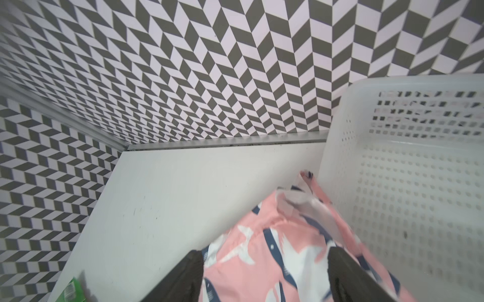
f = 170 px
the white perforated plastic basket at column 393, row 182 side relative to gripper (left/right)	Right.
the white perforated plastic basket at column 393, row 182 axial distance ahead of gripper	16.1cm.
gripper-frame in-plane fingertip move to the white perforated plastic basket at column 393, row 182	23.1cm right, 7.1cm down.
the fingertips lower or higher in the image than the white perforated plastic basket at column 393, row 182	Lower.
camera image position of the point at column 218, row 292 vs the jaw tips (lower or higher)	Lower.
